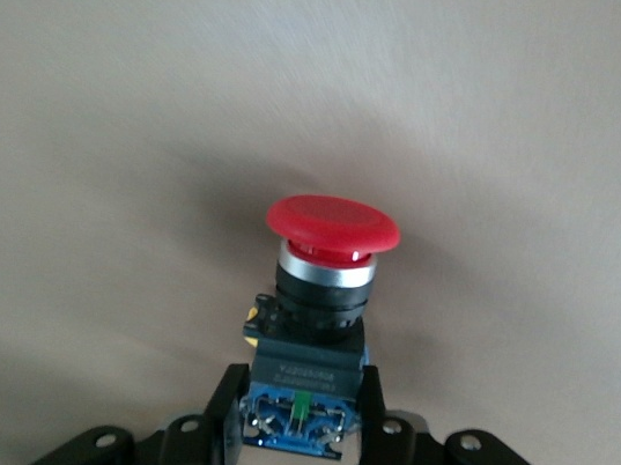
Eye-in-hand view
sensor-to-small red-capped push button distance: 12.8 centimeters.
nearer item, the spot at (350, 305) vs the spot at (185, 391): The spot at (350, 305).
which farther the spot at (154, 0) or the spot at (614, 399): The spot at (614, 399).
